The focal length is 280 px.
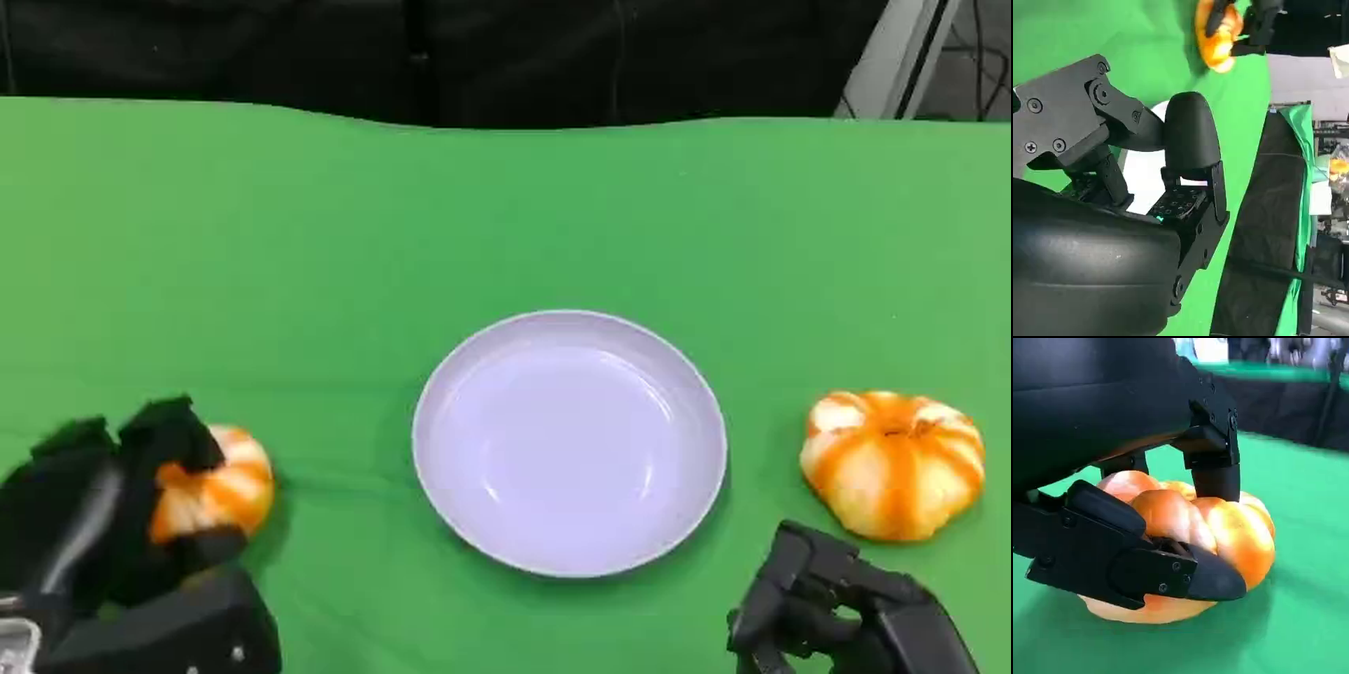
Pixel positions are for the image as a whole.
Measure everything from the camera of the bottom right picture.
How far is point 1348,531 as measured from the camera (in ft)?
0.74

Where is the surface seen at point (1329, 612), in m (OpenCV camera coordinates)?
(0.083, 0.060, 0.149)

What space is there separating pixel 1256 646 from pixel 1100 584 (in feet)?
0.29

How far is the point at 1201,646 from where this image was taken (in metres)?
0.13

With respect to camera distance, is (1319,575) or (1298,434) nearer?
(1319,575)

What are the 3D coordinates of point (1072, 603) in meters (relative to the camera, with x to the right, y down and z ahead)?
(-0.059, 0.054, 0.153)

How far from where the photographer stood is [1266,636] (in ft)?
0.44

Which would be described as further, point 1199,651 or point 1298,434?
point 1298,434

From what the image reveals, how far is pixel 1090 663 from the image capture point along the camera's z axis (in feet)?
0.40

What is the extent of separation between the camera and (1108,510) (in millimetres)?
86

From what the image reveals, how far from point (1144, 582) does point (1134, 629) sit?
62 millimetres

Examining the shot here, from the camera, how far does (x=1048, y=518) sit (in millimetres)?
77

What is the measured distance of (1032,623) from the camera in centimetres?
14.1

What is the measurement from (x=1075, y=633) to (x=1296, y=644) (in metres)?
0.11

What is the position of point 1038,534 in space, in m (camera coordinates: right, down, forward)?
(-0.039, 0.008, 0.077)

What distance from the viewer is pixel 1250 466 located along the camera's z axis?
1.204 ft

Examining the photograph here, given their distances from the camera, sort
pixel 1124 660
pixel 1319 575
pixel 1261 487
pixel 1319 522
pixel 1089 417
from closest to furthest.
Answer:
pixel 1089 417 → pixel 1124 660 → pixel 1319 575 → pixel 1319 522 → pixel 1261 487

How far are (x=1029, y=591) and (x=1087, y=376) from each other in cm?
14.0

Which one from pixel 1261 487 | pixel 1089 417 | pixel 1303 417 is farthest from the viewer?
pixel 1303 417

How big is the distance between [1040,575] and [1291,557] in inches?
6.55

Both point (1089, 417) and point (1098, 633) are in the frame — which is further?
point (1098, 633)

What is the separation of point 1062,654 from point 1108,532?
80 millimetres

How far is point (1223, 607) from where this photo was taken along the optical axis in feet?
0.50
